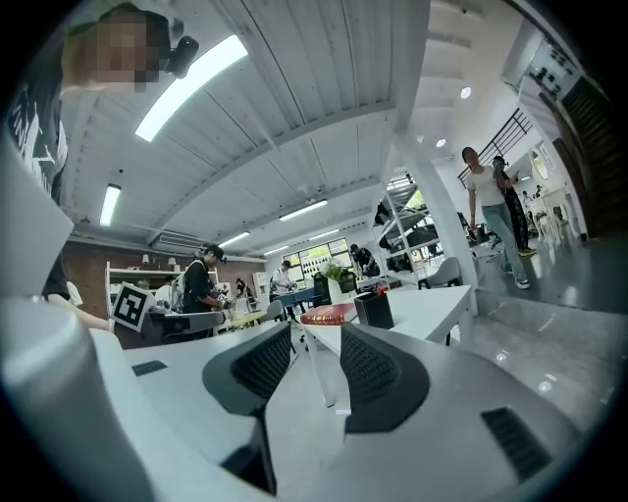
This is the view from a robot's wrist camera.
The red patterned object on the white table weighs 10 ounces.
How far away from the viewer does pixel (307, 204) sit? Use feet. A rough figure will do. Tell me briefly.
Close to 12 feet.
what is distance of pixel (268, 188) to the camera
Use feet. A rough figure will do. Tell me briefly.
About 9 feet.
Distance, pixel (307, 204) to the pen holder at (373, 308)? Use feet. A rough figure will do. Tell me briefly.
About 11 feet apart.
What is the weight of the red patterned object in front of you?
10 ounces
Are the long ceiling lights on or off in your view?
On
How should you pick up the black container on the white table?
Grip its sides gently, keeping it upright
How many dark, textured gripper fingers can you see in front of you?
Two
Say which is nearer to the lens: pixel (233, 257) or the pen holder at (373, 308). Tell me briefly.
The pen holder at (373, 308) is nearer.
